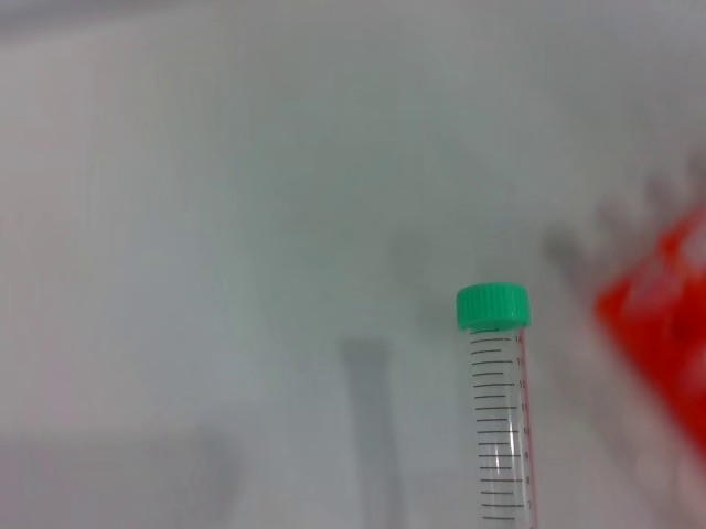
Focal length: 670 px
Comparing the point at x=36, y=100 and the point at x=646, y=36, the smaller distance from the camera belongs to the point at x=36, y=100.
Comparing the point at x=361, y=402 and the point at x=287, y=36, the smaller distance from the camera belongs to the point at x=361, y=402.
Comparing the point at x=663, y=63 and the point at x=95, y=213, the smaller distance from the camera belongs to the point at x=95, y=213.
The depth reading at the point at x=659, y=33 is 45 cm.
